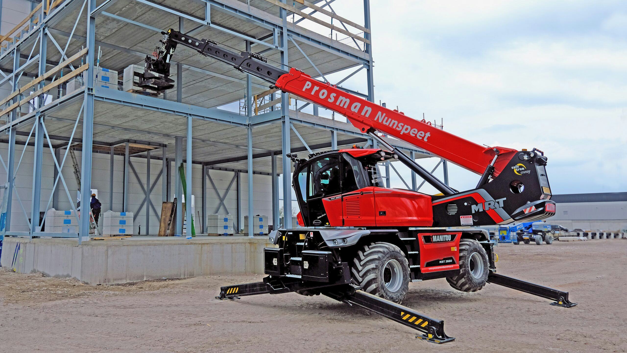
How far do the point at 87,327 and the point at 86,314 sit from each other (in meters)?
1.25

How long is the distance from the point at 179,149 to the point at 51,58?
6816 mm

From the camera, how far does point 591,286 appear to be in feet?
39.6

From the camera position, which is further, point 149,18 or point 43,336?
point 149,18

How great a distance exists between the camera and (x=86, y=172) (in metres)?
12.6

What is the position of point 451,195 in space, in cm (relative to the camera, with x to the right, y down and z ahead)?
(279, 39, 930)

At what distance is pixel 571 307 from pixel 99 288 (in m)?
10.6

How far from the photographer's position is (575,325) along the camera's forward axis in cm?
725

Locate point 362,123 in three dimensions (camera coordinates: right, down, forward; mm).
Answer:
(1126, -1216, 10547)

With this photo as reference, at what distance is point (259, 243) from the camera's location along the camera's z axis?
50.1ft

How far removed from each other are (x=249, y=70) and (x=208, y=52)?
1427 mm

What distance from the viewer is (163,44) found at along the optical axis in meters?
13.3

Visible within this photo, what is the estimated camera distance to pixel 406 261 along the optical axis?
8.34 m

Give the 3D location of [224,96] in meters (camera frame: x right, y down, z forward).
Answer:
(-4.63, -4.16, 23.84)

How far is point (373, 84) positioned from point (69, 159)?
14976mm

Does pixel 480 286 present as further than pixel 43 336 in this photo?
Yes

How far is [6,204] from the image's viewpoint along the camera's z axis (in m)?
17.7

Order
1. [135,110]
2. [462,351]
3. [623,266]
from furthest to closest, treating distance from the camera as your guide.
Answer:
[623,266], [135,110], [462,351]

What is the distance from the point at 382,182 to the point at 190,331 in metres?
4.56

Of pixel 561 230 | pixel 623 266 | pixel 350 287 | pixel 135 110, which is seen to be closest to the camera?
pixel 350 287

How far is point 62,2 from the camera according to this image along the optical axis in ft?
50.7

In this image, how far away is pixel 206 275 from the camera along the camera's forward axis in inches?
559

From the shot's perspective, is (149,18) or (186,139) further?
(186,139)
